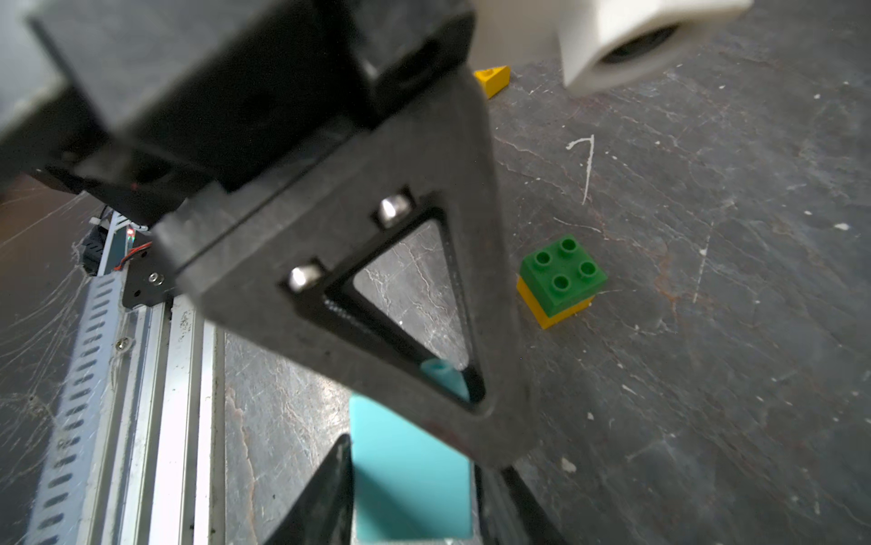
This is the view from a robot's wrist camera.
The green brick @ (564, 277) left of the gripper? Reply YES or NO.
NO
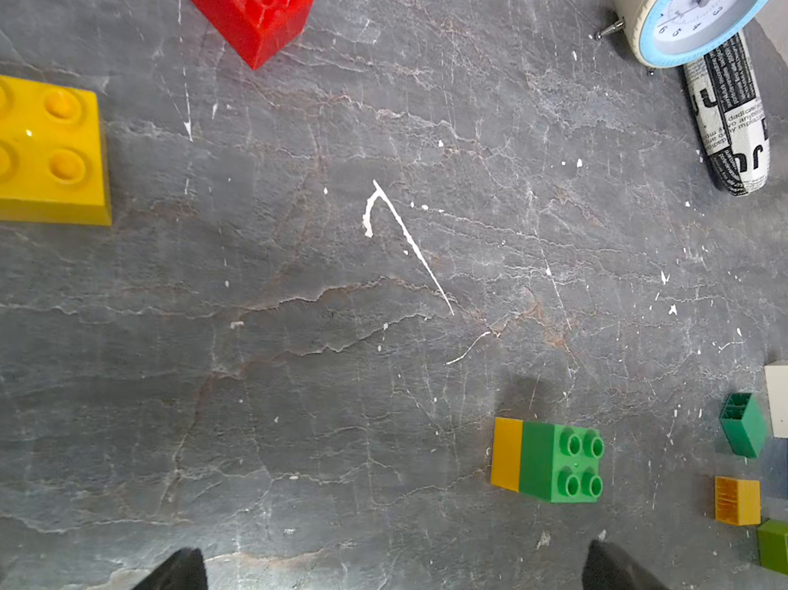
The green lego brick @ (561, 477) left of the gripper? Reply YES or NO.
NO
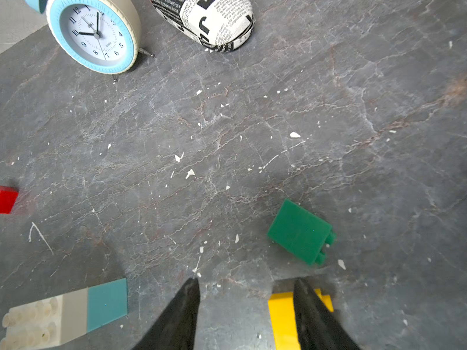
The green brick @ (298, 230) left of the gripper? Reply YES or NO.
NO
